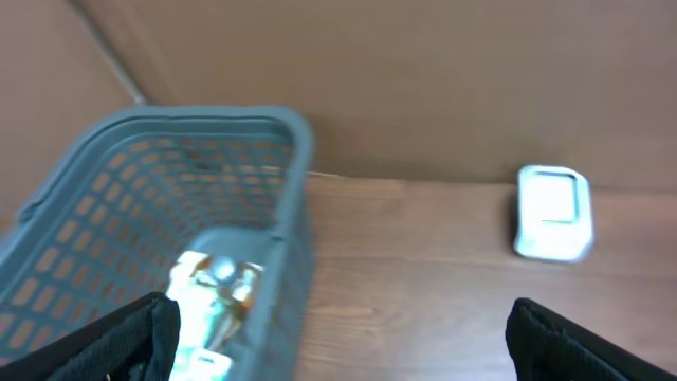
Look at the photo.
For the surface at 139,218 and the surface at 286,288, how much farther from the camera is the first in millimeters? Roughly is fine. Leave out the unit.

113

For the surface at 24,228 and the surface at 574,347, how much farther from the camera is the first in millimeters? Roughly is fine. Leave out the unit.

281

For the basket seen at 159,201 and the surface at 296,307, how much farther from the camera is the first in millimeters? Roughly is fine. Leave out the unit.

74

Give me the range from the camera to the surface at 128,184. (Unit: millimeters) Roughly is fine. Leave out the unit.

470

